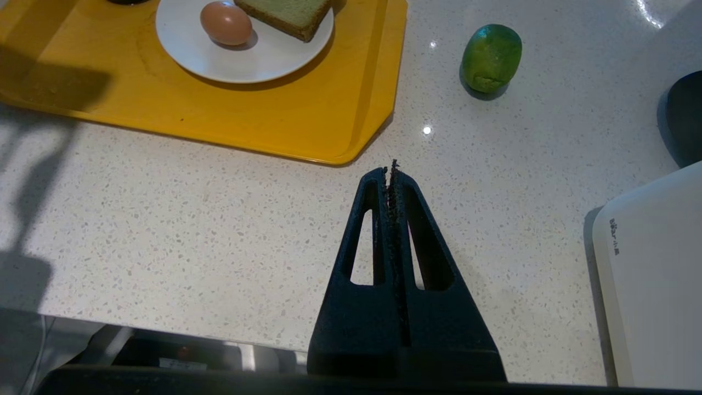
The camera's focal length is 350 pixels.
Question: How far away from the viewer does the white appliance at [652, 274] sit in millimetres? Format: JSON
Answer: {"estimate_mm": 243}

Question: Figure out whether the surface at [159, 96] or the surface at [164, 293] is nearer the camera. Format: JSON
Answer: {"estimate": "surface at [164, 293]"}

Question: camera-to-surface at [431, 61] minus camera-to-surface at [104, 262] in millimetres? Format: JSON
Answer: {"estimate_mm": 84}

